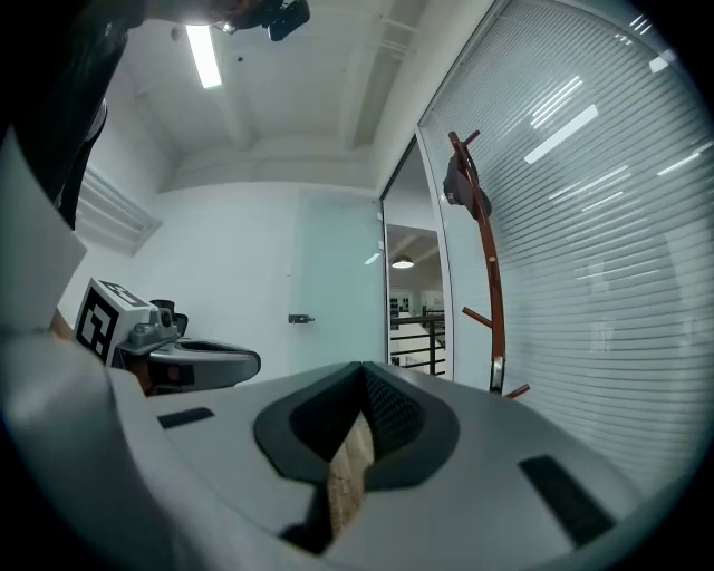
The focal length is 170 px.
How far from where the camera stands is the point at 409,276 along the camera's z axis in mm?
2896

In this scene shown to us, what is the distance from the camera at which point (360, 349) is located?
4.951 ft

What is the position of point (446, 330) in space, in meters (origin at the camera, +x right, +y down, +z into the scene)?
(0.400, 0.224, 0.710)

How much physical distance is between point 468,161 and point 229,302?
187.1 cm

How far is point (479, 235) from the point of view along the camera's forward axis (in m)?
0.552

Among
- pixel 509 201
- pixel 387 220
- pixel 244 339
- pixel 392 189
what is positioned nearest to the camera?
pixel 509 201

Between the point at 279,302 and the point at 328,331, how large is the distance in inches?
20.08

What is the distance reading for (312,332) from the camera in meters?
1.435

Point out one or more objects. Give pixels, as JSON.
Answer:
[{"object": "stand", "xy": [490, 278]}]

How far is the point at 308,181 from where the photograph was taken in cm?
171.5

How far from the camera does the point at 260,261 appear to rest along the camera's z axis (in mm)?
1423

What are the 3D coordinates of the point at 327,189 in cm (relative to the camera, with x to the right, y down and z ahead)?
(-35.4, -101.7, 168.9)

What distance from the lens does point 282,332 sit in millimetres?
1381

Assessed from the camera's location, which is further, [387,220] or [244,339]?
[387,220]

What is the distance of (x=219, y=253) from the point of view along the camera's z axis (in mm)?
1343

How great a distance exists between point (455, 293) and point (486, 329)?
212 mm

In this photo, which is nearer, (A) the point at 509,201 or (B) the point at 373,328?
(A) the point at 509,201

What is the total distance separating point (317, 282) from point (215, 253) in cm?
106.4
